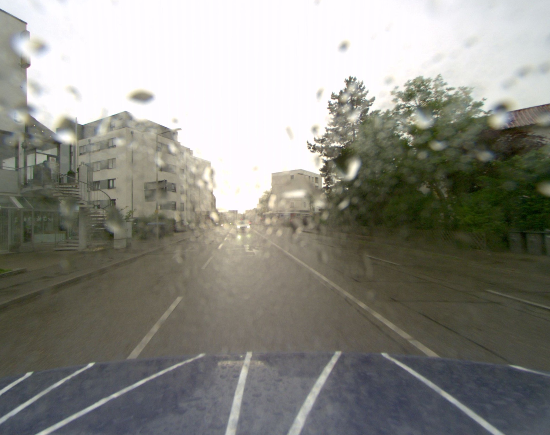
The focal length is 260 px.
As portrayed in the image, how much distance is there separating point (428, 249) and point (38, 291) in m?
16.0

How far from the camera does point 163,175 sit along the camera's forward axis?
37627 millimetres

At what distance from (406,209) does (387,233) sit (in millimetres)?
2823

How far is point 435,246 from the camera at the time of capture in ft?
50.3

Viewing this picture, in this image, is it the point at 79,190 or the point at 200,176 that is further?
the point at 200,176

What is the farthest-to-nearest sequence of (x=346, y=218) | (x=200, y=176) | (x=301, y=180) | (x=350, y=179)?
(x=301, y=180)
(x=200, y=176)
(x=346, y=218)
(x=350, y=179)

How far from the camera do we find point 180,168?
40.9 metres

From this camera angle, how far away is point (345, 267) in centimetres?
908

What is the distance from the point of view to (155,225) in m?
19.4

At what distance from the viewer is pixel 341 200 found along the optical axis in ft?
85.5

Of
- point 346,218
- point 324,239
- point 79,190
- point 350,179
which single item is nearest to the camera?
point 79,190

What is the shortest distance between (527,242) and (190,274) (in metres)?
13.7

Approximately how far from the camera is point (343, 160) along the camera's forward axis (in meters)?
25.9

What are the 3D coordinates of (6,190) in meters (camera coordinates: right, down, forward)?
(-14.51, -1.48, 12.84)

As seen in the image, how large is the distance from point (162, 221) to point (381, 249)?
59.8 feet

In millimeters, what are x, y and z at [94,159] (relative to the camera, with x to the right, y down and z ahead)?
(-26995, -8545, 36782)

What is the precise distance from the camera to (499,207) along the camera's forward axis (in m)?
13.0

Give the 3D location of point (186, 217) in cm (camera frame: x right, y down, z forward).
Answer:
(-1514, -5, 4344)

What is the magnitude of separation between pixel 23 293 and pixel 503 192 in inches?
723

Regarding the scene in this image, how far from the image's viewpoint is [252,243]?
17233mm

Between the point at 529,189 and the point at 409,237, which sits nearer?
the point at 529,189

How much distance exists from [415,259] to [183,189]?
38.5 m
